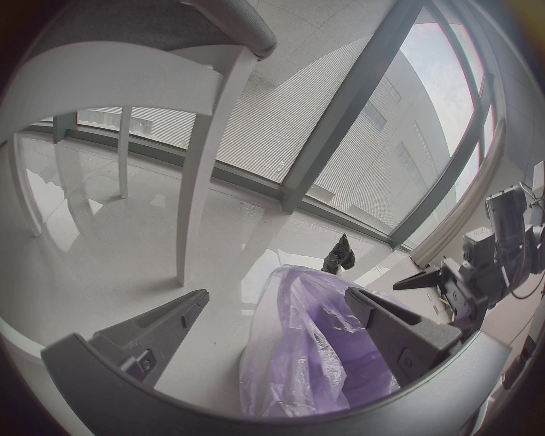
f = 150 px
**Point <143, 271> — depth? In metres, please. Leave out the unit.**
0.266

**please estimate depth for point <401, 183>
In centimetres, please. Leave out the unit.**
93.0

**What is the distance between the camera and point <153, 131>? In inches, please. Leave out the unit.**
21.0

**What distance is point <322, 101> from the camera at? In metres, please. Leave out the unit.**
0.573

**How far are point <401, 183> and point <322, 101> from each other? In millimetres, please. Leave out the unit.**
920

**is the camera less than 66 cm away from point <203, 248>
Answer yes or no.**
yes

